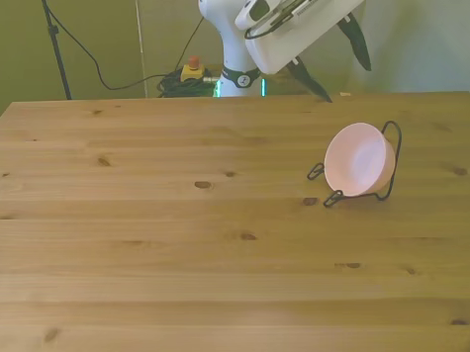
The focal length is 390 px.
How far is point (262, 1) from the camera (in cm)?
57.5
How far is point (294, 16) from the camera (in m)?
0.60
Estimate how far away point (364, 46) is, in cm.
62.3
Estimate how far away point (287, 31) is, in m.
0.60
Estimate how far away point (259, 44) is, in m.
0.60
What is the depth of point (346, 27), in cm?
61.5
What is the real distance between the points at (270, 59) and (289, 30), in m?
0.05
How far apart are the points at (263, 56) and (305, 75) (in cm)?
7.8
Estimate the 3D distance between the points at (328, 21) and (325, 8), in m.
0.02
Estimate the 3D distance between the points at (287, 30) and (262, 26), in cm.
4.3
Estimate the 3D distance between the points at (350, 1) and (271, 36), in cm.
13.1
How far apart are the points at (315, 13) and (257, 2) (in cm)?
9.6
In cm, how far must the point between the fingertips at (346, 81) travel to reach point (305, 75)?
7.7
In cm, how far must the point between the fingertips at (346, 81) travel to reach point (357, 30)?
8.2
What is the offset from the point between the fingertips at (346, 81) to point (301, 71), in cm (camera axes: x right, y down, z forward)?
-8.1, -1.3, -2.0
